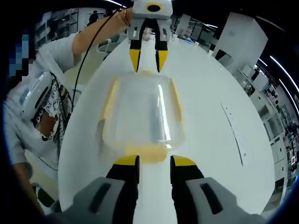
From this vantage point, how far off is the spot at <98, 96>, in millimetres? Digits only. 275
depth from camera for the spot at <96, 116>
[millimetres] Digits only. 232
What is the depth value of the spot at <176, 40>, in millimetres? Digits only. 1137
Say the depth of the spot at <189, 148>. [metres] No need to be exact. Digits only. 0.24
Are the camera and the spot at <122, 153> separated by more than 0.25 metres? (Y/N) N.
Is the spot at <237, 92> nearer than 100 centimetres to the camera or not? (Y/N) Y.
